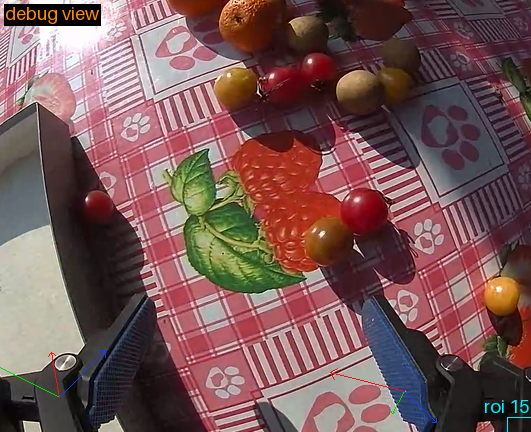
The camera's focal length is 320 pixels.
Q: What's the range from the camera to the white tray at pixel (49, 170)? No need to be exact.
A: approx. 5 inches
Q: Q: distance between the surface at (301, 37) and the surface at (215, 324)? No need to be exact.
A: approx. 6 inches
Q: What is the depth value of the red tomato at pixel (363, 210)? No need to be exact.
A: approx. 5 inches
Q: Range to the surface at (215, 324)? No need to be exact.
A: approx. 6 inches
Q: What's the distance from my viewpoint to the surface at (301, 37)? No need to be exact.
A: approx. 6 inches
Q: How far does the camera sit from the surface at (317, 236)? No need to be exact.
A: approx. 5 inches
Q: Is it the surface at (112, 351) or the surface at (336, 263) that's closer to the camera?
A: the surface at (112, 351)
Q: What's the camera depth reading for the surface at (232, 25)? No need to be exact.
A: approx. 6 inches
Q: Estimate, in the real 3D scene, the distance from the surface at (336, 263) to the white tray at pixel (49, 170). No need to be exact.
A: approx. 6 inches
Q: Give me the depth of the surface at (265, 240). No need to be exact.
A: approx. 6 inches
